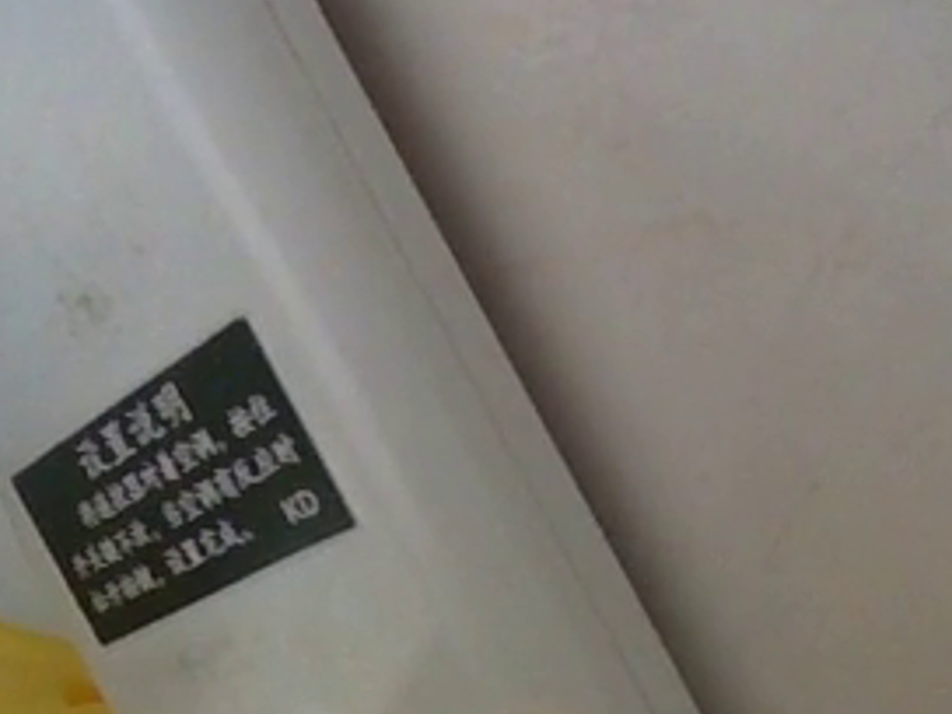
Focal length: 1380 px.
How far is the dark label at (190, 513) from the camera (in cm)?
11.2
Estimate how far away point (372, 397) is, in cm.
9.6
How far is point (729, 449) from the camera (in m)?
0.101
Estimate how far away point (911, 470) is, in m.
0.093
